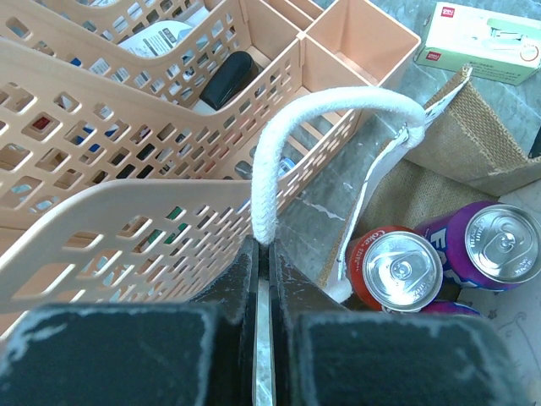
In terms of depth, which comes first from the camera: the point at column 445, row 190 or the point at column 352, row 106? point at column 352, row 106
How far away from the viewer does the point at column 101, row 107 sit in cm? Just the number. 18.2
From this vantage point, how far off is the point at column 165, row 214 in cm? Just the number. 13.8
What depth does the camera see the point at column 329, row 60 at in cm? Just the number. 29.4
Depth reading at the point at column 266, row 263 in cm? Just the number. 13.3
